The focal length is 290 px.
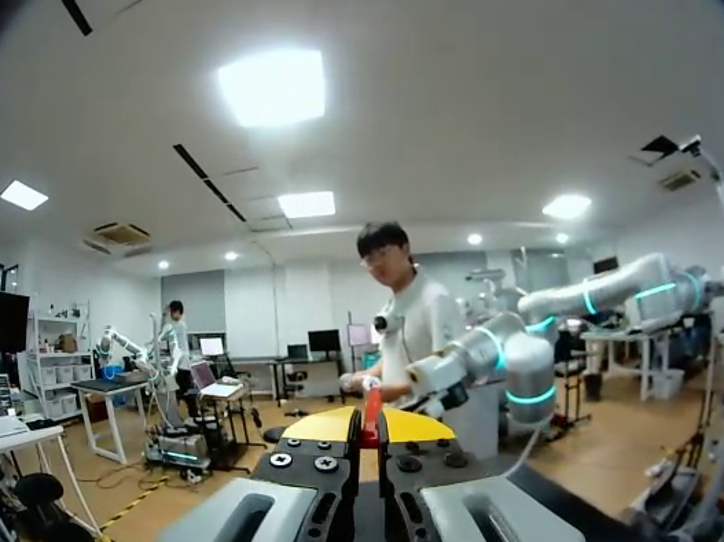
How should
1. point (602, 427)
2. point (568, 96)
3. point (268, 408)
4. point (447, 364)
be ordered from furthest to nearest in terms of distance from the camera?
1. point (268, 408)
2. point (602, 427)
3. point (568, 96)
4. point (447, 364)

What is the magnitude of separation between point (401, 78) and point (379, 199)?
1925 millimetres

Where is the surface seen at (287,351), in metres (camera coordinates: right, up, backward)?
(-1.234, -1.329, -4.576)

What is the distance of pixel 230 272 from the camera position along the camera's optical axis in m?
5.29

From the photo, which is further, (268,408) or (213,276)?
(213,276)

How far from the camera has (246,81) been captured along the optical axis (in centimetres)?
126.2

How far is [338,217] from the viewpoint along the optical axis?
3.84m

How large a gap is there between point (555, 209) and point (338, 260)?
390.5 cm

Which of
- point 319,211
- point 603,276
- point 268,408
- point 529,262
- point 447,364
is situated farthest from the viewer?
point 529,262

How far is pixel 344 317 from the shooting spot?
5.21m

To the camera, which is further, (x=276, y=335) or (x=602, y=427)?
(x=276, y=335)

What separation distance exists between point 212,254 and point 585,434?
5439 mm

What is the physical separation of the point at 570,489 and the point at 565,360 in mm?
1316

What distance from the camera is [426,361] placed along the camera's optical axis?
0.50m

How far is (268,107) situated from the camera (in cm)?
152.3

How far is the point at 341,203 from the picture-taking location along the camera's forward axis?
3393mm

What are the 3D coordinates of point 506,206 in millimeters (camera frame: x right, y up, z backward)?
(2073, 957, -3778)

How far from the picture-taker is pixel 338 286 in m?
5.34

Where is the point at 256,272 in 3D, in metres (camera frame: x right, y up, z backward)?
(-2.022, -0.014, -5.318)

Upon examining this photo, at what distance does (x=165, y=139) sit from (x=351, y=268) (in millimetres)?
4105

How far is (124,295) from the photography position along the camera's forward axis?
13.092 ft

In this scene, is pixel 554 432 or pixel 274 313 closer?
pixel 554 432

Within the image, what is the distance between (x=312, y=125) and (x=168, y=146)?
1.14 m
